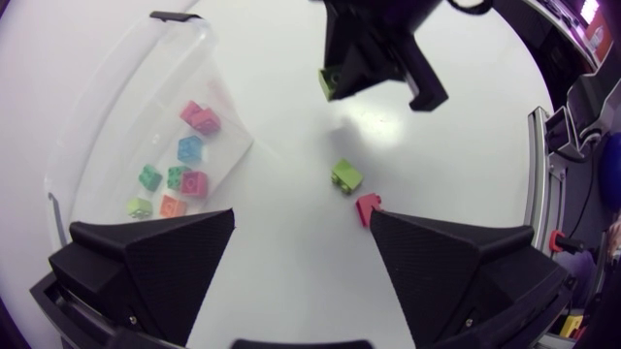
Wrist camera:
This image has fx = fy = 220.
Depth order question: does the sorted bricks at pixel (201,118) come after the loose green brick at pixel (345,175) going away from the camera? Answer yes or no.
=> no
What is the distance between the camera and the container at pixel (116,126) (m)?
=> 0.226 m
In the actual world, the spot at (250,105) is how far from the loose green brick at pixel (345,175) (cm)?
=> 17.9 cm
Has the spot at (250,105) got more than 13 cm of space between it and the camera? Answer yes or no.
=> yes
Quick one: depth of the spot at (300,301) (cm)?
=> 21.7 cm
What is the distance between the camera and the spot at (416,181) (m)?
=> 0.239 m
